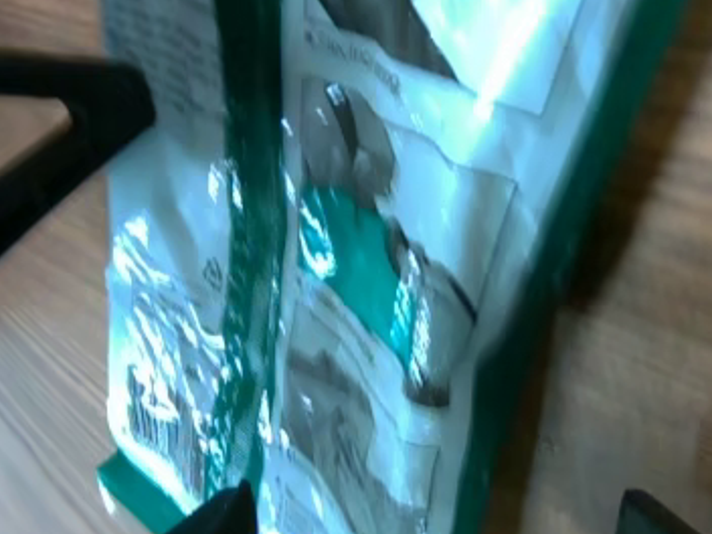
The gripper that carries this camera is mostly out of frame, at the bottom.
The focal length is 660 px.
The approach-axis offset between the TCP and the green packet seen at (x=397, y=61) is 2.8 cm.
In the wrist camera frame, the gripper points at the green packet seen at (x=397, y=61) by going up.
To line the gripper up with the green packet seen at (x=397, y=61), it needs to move 0.5 cm left.
